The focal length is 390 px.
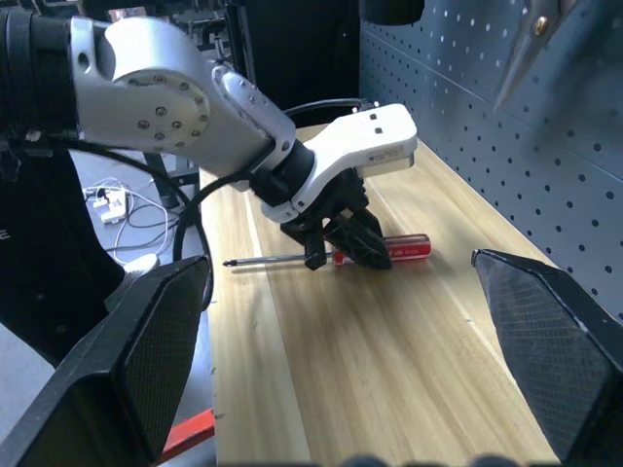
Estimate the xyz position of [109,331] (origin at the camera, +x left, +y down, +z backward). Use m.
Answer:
(0.035, 0.017, -0.067)

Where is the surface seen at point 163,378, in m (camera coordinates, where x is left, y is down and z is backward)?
(0.028, 0.028, -0.073)

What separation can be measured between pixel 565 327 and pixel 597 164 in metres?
0.25

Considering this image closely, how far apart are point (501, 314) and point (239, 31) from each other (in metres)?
0.72

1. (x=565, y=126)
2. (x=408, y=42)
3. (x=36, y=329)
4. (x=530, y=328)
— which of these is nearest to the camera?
(x=530, y=328)

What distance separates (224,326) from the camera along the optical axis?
12.03 inches

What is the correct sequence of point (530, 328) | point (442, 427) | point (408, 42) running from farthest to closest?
point (408, 42) → point (442, 427) → point (530, 328)

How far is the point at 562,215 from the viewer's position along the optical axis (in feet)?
0.98

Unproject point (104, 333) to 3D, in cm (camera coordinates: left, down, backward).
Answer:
(3.5, 1.8, -6.6)

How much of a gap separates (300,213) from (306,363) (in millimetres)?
108

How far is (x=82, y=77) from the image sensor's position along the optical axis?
177 mm

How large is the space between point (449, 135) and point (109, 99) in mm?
363

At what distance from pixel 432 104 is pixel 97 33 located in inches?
14.71

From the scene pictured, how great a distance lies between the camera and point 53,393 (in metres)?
0.06

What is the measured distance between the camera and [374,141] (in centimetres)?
25.1

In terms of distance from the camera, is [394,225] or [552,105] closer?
[552,105]

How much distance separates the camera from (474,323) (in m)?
0.29

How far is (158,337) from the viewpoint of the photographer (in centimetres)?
7.3

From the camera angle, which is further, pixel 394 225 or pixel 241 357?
pixel 394 225

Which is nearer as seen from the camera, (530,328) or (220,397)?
(530,328)

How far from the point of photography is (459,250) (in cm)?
34.8

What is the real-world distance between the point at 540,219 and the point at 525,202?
0.070 feet

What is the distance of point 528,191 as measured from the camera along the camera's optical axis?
12.96 inches
